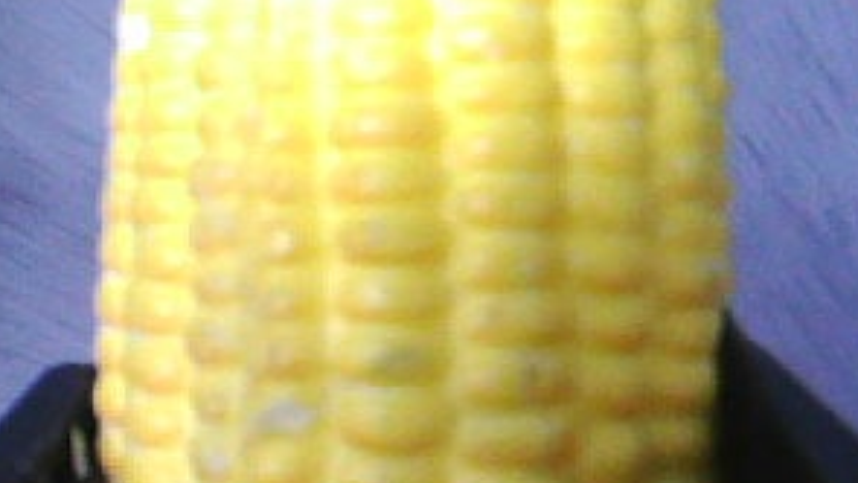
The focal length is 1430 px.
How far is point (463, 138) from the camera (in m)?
0.092
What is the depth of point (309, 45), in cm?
9.3
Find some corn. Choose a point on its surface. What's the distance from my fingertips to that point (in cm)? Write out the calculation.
Where the fingertips would meet: pixel (414, 467), depth ≈ 11.7 cm
Corn: pixel (408, 298), depth ≈ 8.9 cm
Ahead = object depth - fingertip depth = 8.9 - 11.7 = -2.8 cm
Right of the fingertips ≈ -0.1 cm
Down from the fingertips ≈ -1.8 cm
Distance = sqrt(ahead^2 + right^2 + down^2) = sqrt((-2.8)^2 + (-0.1)^2 + (-1.8)^2) = 3.3 cm
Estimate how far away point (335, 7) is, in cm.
9.3
